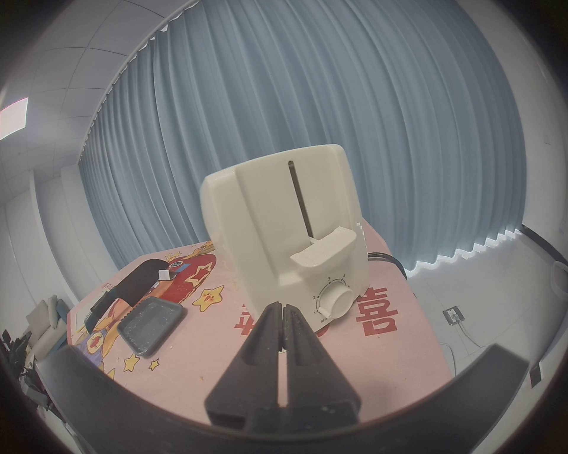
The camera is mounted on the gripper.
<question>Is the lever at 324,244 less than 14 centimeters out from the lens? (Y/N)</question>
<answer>Y</answer>
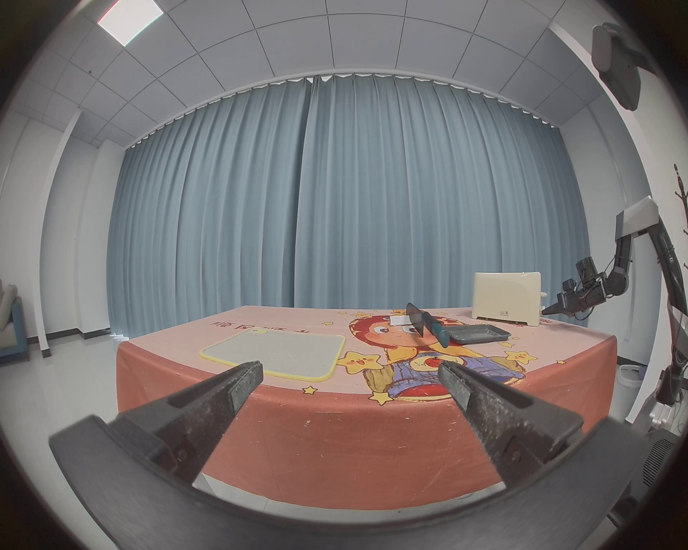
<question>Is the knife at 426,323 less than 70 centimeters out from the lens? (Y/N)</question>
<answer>Y</answer>
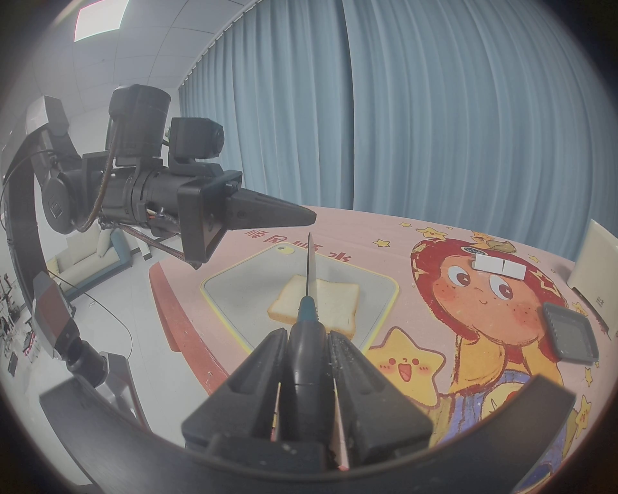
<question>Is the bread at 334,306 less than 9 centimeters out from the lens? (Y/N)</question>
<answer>N</answer>
